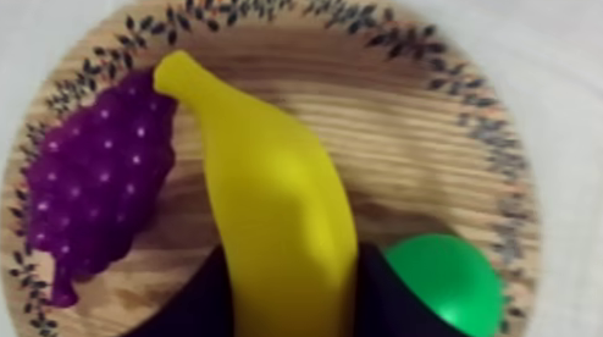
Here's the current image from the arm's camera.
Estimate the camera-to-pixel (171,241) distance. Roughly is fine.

about 244 mm

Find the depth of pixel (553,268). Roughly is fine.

about 242 mm

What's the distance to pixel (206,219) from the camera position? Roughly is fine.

about 244 mm

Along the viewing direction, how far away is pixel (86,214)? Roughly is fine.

about 197 mm

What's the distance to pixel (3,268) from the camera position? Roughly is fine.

about 238 mm

